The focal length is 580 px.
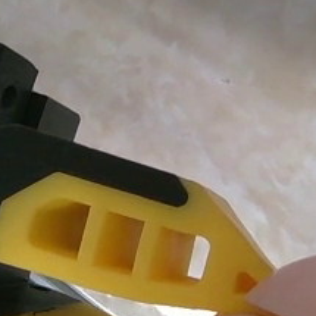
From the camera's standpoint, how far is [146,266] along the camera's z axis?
112 millimetres

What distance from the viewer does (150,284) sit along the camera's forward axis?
0.11 meters

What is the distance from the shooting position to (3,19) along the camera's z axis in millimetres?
448

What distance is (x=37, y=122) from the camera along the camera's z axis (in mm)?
166

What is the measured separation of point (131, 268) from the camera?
116 millimetres

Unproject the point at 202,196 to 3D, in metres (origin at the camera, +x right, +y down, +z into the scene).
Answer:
(0.009, 0.007, 0.112)

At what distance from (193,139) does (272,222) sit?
7.5 centimetres

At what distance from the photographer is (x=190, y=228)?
11.2 centimetres

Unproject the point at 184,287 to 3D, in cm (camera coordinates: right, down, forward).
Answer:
(0.5, 2.5, 11.2)

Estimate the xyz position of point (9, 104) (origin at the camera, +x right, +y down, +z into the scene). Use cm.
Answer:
(-4.0, -1.4, 15.7)

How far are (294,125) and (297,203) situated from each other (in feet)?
0.16

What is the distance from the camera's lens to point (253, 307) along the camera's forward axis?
0.357 ft

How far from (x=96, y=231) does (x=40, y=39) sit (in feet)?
1.14

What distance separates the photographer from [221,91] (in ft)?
1.24

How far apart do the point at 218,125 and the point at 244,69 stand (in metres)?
0.04

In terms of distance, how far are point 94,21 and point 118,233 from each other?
1.063 ft

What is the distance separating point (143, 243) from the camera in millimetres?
113
